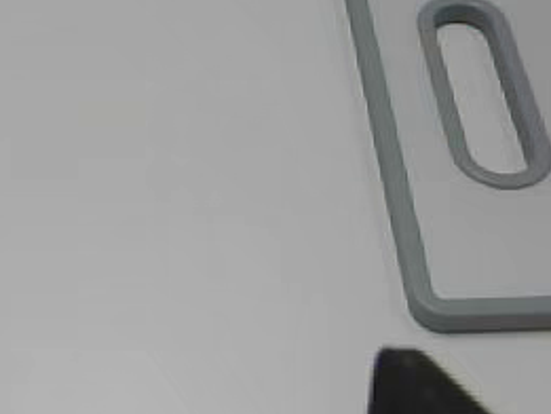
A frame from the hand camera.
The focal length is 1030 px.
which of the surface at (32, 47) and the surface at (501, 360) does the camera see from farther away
the surface at (32, 47)
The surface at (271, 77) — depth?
0.462 m
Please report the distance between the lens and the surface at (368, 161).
0.436 m
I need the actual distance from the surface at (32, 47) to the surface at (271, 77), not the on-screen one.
0.111 m
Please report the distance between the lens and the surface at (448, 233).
0.409 m
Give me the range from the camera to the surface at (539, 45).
0.472 m
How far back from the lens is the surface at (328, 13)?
0.487 m
